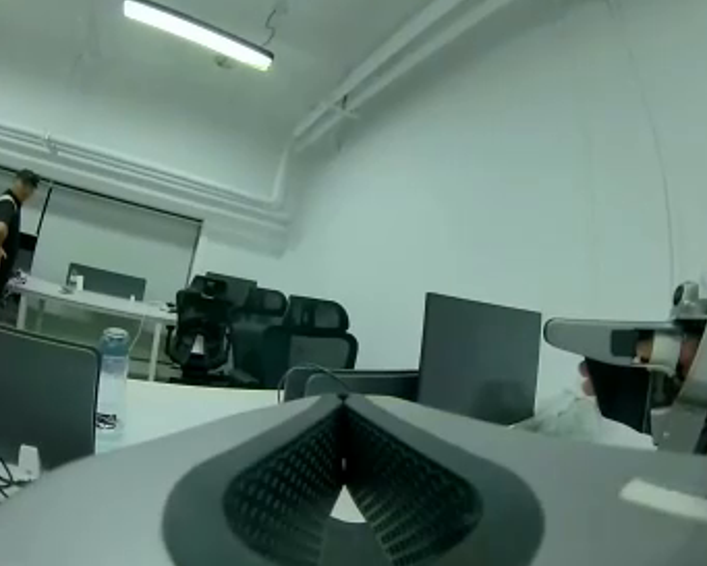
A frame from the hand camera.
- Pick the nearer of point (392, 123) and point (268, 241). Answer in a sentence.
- Point (392, 123) is nearer the lens.
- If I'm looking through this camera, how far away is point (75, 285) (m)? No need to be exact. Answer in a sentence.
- I'd say 2.4 meters.
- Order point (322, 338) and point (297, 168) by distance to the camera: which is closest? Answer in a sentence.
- It looks like point (322, 338) is nearer.
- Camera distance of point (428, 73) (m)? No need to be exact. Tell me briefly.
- Looks like 2.1 meters.
